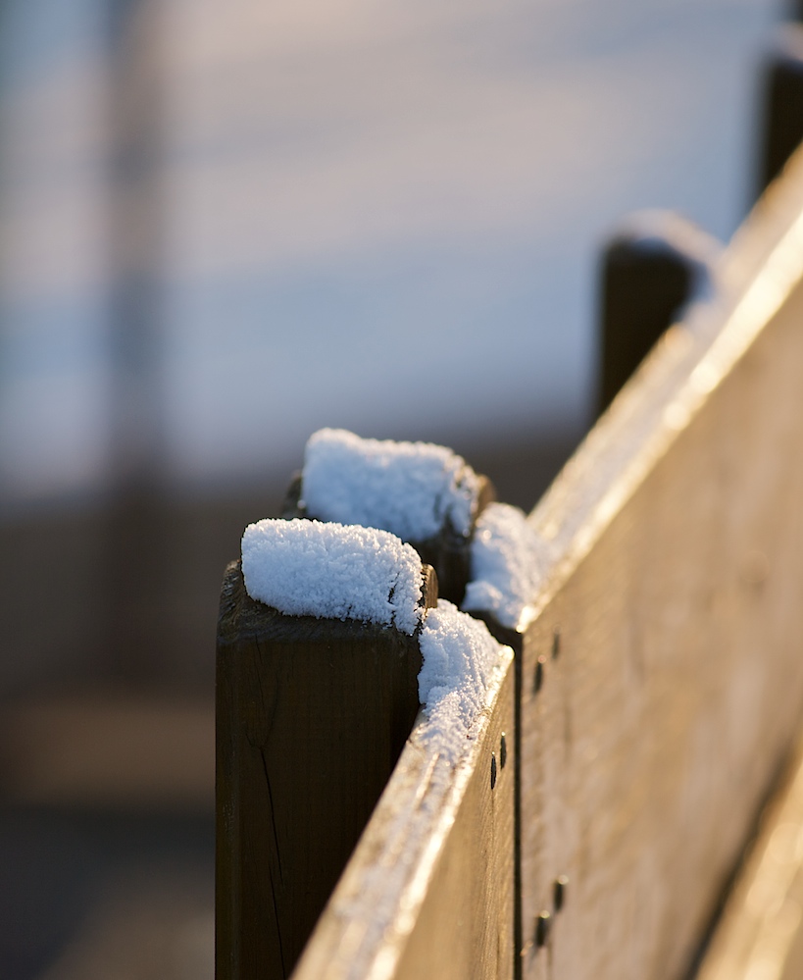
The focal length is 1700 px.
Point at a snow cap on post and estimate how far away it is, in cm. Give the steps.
Pixel: (332, 573)
Opposite edges: (242, 551), (425, 596)
Apparent size = sqrt((425 - 242)^2 + (596 - 551)^2) = 188 px
True size: about 8.8 cm
Depth = focal length * true size / apparent size = 1700 * 8.8 / 188 = 79.6 cm
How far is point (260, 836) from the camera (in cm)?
79.9
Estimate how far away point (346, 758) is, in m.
0.79
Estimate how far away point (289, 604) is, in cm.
79.3
